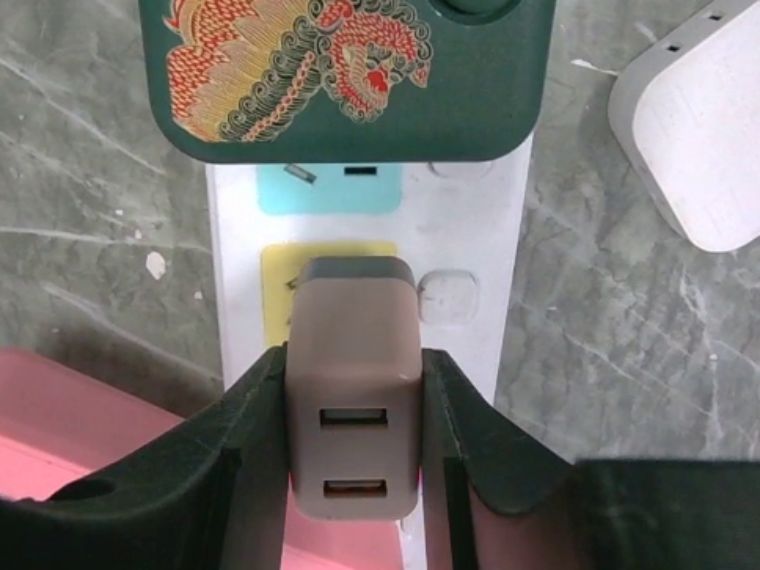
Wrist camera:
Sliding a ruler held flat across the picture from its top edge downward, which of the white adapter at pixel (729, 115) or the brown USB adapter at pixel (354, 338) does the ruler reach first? the white adapter
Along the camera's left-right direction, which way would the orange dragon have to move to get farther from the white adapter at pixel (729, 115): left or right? left
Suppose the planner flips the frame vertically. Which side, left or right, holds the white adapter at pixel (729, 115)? right
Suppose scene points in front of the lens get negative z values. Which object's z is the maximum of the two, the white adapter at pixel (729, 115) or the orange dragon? the orange dragon
